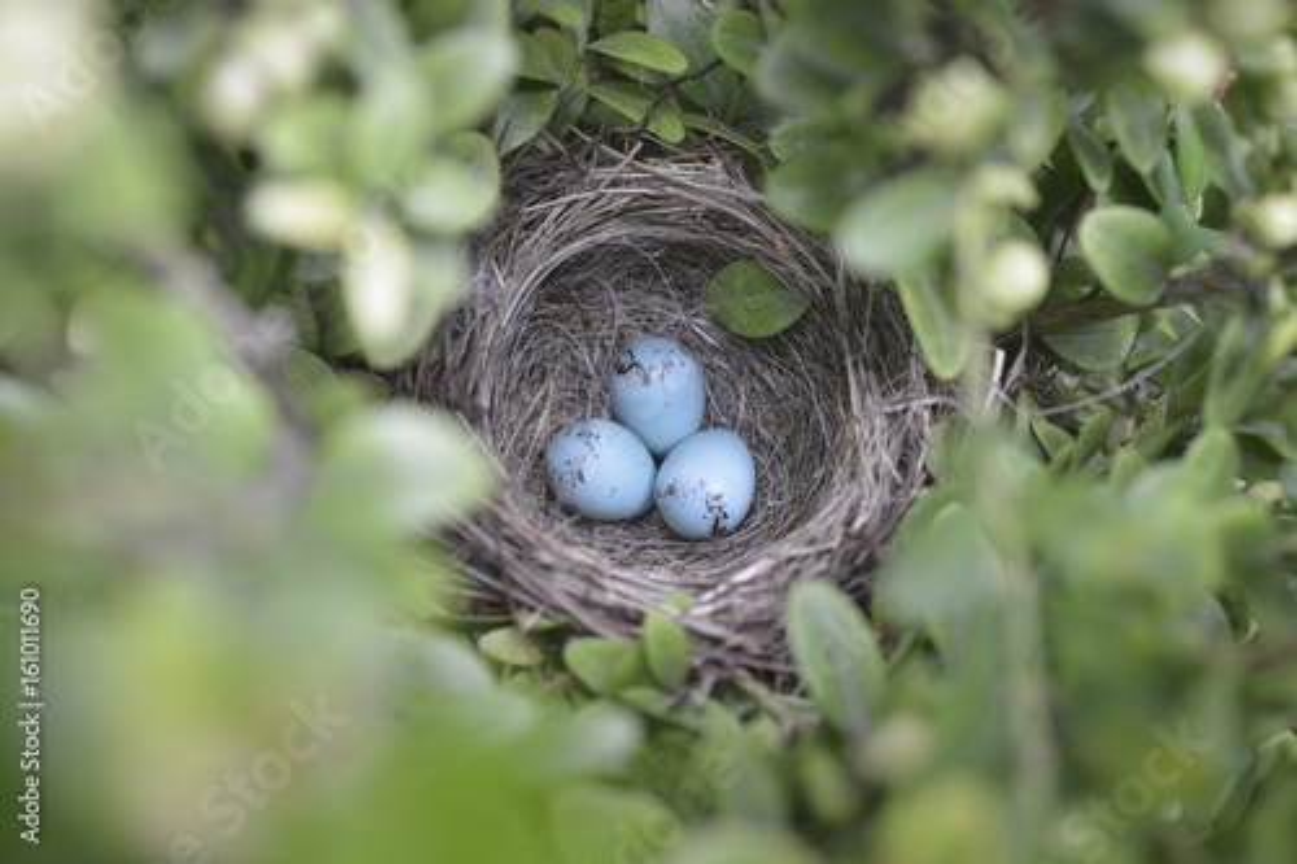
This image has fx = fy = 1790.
**Question:** From where the camera is, is the speckled eggshell at (657, 393) the more distant one compared to the sunlit leaf at (836, 655)? Yes or no?
**Answer:** yes

**Question:** From the camera's point of view, is pixel (1049, 348) more than 100 millimeters away? Yes or no?
**Answer:** yes

**Question:** From where this photo was taken, how far away is pixel (603, 190)? (in mm) A rough figure will do. Leave out the unit.
**Answer:** 281

**Question:** Judging from the image, how far is the sunlit leaf at (836, 655) from pixel (1049, 348)? (in mm) A rough figure will do. Leave out the unit.
**Answer:** 74

**Question:** Estimate, in the real 3D scene, the distance from the speckled eggshell at (657, 393) to pixel (603, 190). (in mm) A rough figure will do. Leave out the unit.
**Answer:** 43

